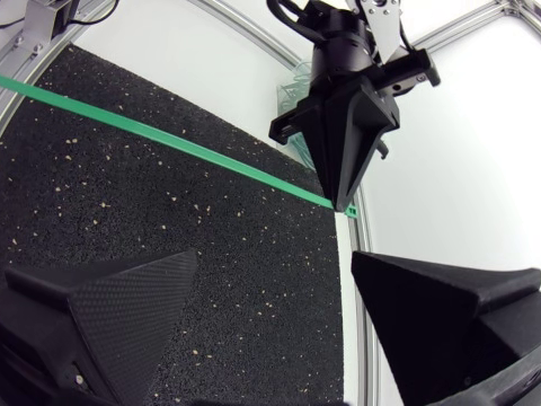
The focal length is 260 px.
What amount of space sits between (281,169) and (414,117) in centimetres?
42.3

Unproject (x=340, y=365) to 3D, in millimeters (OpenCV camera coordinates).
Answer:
(130, 311, 402)

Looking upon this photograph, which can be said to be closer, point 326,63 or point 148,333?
point 148,333

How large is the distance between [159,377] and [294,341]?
214 millimetres

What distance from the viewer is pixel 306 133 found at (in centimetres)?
18.1

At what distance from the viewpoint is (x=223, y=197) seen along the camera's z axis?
35.7cm

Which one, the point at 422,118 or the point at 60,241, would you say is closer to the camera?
the point at 60,241

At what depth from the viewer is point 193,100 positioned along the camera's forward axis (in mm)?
384

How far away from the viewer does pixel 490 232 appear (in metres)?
0.376

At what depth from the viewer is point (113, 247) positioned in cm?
23.1

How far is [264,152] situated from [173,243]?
0.240 m

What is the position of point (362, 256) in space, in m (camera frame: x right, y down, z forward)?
(0.035, 0.021, 0.093)

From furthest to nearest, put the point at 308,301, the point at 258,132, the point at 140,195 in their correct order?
the point at 258,132
the point at 308,301
the point at 140,195

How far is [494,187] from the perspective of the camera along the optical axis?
38.8cm

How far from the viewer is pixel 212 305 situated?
291 mm

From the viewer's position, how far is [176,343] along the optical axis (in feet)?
0.790

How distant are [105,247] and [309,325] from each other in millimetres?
325

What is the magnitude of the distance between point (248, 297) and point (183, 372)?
13.7cm

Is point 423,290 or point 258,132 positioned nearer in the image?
point 423,290

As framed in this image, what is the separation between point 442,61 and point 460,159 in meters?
0.328

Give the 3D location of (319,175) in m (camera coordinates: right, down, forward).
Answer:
(0.033, -0.018, 0.170)

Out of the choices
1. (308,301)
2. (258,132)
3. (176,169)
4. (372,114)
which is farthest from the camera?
(258,132)

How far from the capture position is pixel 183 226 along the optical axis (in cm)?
30.0
